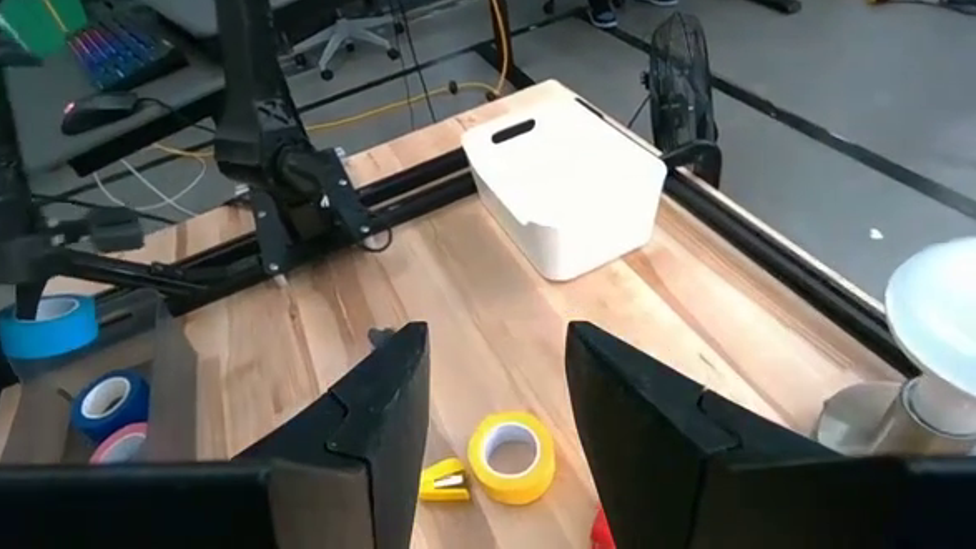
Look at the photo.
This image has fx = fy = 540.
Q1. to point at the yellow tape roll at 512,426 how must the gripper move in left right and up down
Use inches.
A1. 1.3 in to the right and 8.0 in down should do it.

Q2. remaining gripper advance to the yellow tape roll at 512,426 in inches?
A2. The yellow tape roll at 512,426 is 8.9 in ahead.

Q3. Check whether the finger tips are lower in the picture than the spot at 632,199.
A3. Yes.

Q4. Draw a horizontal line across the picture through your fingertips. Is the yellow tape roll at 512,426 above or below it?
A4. In the picture, the yellow tape roll at 512,426 is below the fingertips.

